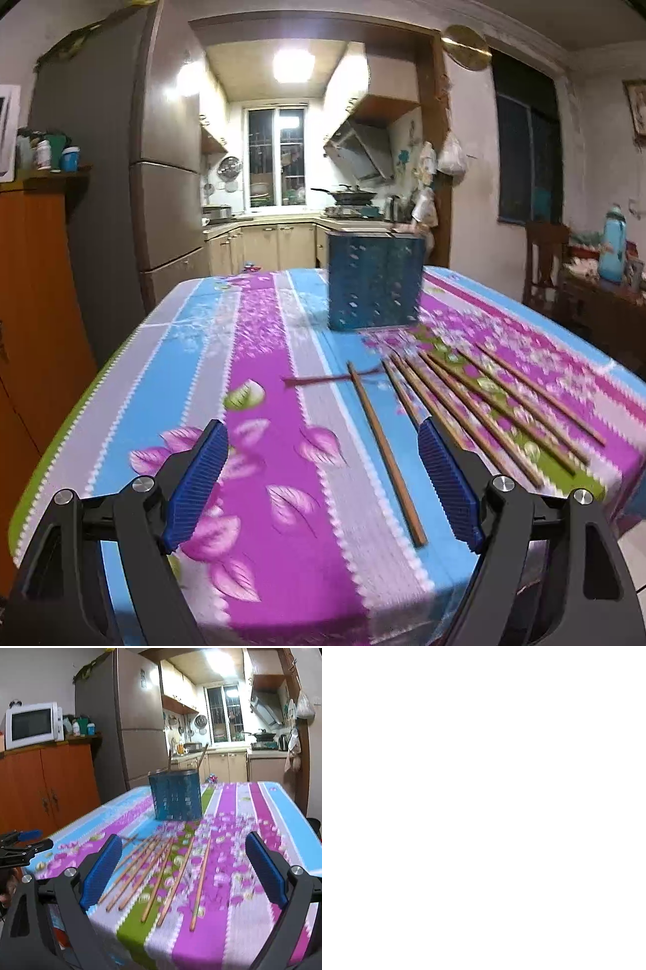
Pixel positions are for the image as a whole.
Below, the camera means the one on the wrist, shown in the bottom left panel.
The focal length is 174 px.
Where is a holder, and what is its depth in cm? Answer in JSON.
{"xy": [176, 796], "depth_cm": 47.2}
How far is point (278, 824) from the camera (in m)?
0.39
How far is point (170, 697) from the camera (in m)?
2.16
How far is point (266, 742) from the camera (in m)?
2.06
